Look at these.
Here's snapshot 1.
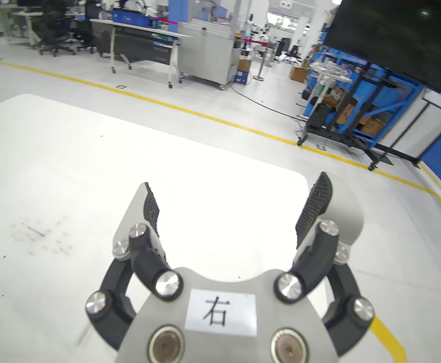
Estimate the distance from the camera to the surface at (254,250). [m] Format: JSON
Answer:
{"answer_m": 0.29}
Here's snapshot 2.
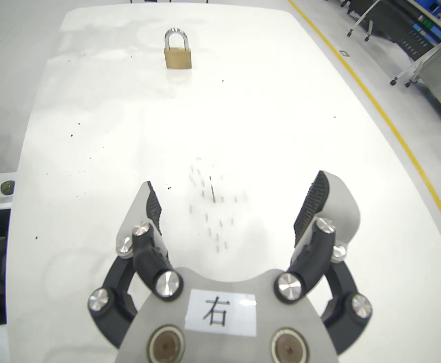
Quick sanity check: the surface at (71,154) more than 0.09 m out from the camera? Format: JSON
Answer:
{"answer": true}
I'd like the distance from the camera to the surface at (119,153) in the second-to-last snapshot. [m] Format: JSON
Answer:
{"answer_m": 0.40}
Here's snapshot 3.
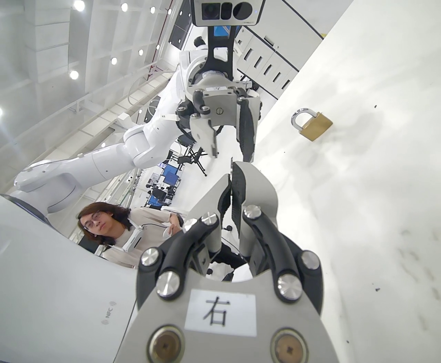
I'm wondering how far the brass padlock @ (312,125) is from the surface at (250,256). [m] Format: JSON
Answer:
{"answer_m": 0.25}
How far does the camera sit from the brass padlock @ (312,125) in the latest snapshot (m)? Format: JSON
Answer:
{"answer_m": 0.27}
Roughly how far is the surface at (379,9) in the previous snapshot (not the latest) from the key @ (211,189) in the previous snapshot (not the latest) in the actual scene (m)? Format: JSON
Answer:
{"answer_m": 3.53}
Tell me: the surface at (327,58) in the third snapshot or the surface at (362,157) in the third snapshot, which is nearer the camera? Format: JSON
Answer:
{"answer": "surface at (362,157) in the third snapshot"}
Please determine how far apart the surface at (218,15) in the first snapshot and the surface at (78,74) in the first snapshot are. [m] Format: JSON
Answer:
{"answer_m": 2.53}
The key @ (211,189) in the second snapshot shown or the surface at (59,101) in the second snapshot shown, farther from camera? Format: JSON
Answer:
{"answer": "surface at (59,101) in the second snapshot shown"}
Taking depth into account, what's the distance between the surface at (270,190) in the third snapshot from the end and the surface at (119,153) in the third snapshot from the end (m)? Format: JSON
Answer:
{"answer_m": 0.38}
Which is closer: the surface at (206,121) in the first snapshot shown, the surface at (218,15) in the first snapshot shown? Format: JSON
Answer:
{"answer": "surface at (206,121) in the first snapshot shown"}
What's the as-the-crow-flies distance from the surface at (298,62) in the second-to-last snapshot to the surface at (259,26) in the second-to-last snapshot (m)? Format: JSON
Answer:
{"answer_m": 0.16}
